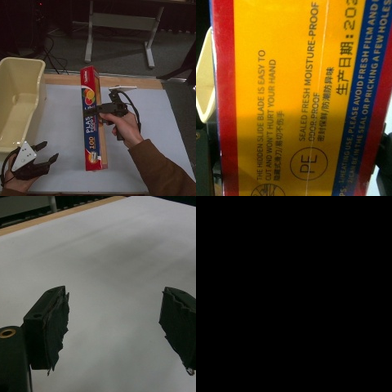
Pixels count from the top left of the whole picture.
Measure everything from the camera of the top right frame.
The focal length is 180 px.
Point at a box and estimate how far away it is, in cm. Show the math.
Pixel: (300, 88)
Opposite edges: (217, 97), (390, 97)
Apparent size = 390 - 217 = 173 px
Actual size ≈ 6.3 cm
Depth = focal length · actual size / apparent size = 180 · 6.3 / 173 = 6.6 cm
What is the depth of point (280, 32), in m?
0.058
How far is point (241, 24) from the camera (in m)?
0.057
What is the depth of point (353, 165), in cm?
7.5
